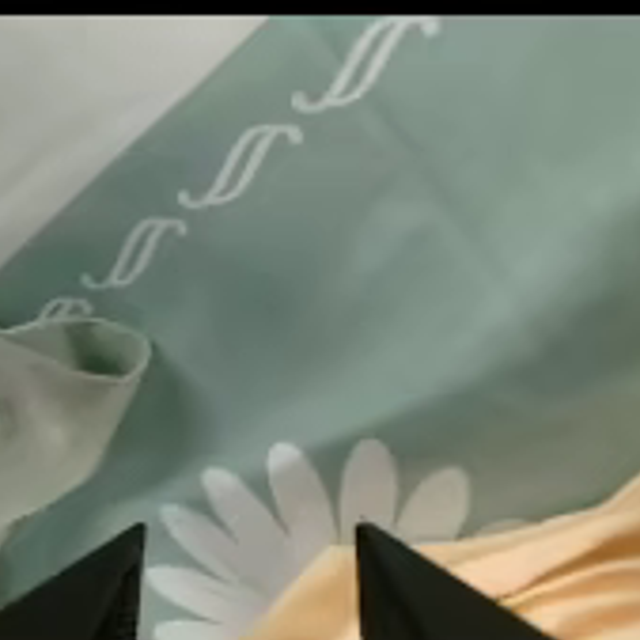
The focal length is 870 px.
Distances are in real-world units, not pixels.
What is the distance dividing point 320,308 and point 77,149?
0.240 feet

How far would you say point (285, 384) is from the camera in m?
0.223

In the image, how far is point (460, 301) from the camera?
0.680ft

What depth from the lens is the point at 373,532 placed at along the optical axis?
0.618 feet

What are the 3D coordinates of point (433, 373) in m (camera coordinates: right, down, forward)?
(0.027, 0.013, 0.214)

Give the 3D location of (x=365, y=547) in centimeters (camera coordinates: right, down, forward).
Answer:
(1.0, 4.8, 18.2)

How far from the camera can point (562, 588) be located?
0.198 meters

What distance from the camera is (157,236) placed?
0.721 ft

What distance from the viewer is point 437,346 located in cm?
21.2

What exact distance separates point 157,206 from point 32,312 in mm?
51

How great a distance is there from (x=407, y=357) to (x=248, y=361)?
0.041 metres

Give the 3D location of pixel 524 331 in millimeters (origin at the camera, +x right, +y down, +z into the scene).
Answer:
(47, 3, 206)

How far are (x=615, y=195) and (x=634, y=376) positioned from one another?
0.136ft

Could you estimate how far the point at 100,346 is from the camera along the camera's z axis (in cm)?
23.2

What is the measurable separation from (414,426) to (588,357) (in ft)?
0.143

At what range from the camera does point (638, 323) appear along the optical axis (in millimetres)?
200

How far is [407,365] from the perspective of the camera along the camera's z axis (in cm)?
21.5

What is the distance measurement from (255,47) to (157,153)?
3.5 centimetres
